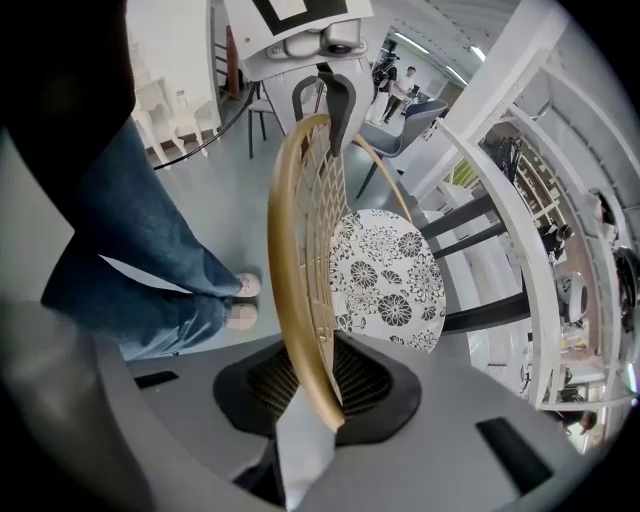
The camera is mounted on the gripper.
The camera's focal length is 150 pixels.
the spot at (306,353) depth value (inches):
3
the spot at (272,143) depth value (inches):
47
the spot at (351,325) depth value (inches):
12
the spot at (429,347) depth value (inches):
12
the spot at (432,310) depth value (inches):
14
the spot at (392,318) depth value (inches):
13
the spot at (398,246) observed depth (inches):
17
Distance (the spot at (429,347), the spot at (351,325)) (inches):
9
